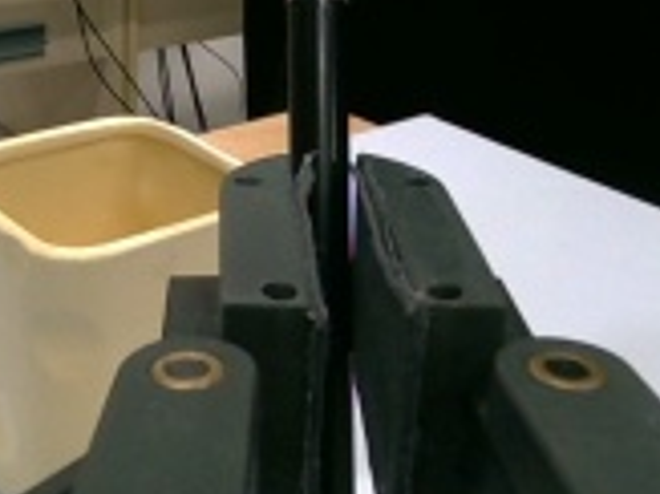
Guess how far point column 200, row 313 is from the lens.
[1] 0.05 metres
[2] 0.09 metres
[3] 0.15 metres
2

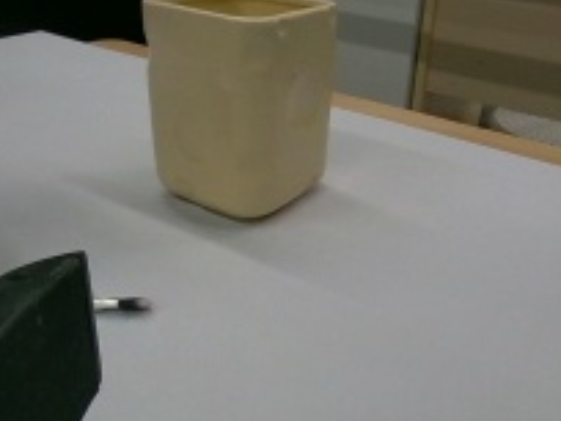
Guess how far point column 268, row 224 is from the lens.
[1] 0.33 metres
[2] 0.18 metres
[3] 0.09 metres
1

